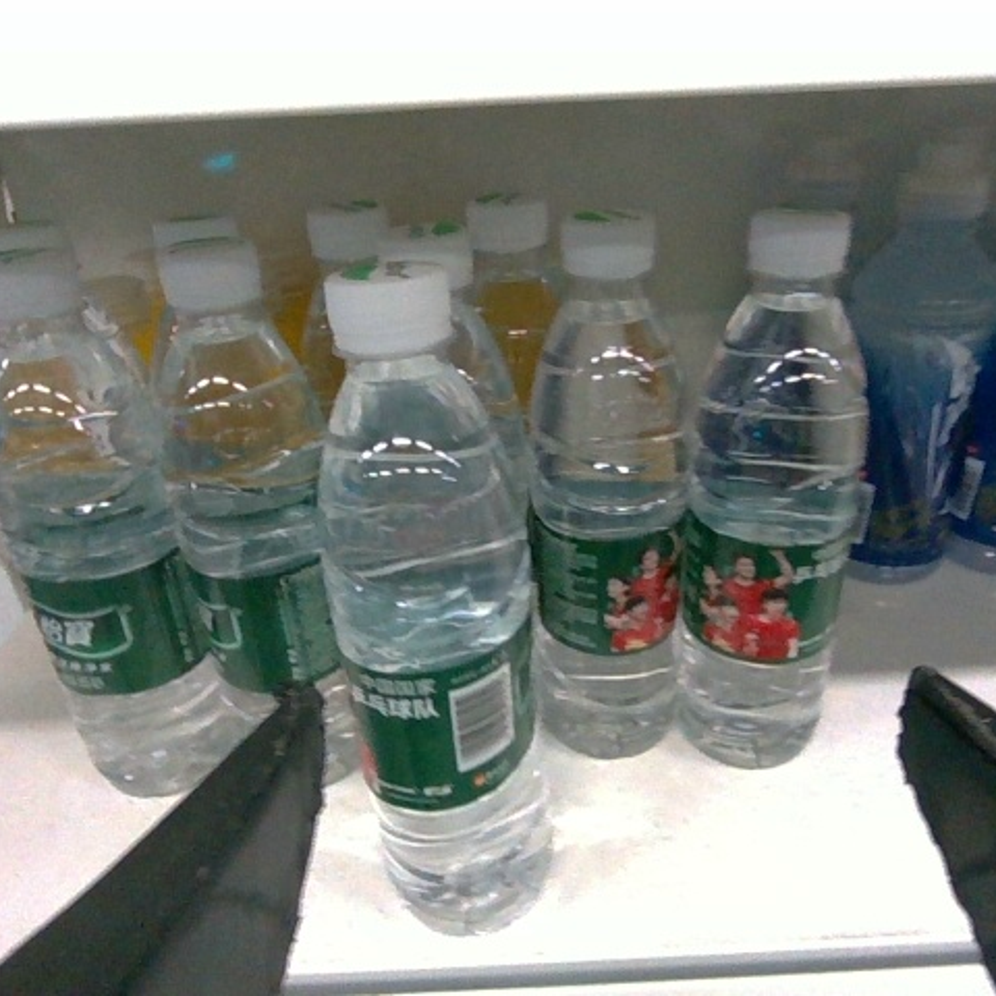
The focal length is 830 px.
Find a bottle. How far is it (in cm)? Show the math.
Location: (781, 424)
Endpoints: (692, 481), (857, 496)
Size in the image = √((857 - 692)² + (496 - 481)²) = 166 px
Actual size ≈ 6.0 cm
Distance from the camera = focal length · actual size / size in the image = 830 · 6.0 / 166 = 30.0 cm
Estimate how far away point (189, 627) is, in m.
0.332
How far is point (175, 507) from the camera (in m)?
0.298
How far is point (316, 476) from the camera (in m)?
0.298
